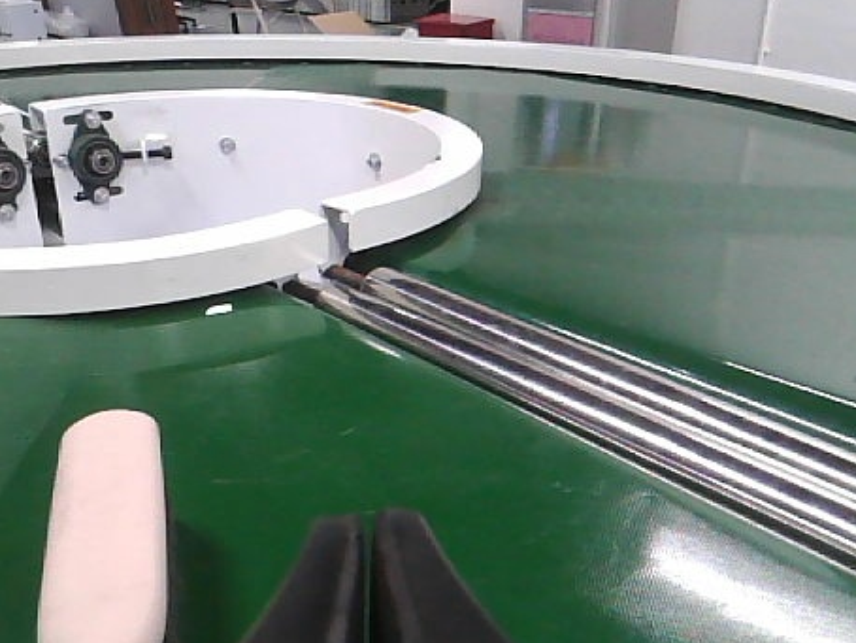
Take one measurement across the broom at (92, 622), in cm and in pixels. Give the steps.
Physical size ≈ 3.9 cm
Edges: (38, 616), (165, 631)
Size in the image = √((165 - 38)² + (631 - 616)²) = 128 px
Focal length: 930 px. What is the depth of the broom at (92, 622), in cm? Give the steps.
Depth = focal length · physical size / size in the image = 930 · 3.9 / 128 = 28.3 cm
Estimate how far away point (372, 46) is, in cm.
163.4
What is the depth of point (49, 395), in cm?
50.9
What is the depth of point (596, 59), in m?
1.43
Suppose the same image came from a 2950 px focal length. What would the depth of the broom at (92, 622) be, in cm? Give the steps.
Depth = focal length · physical size / size in the image = 2950 · 3.9 / 128 = 89.9 cm
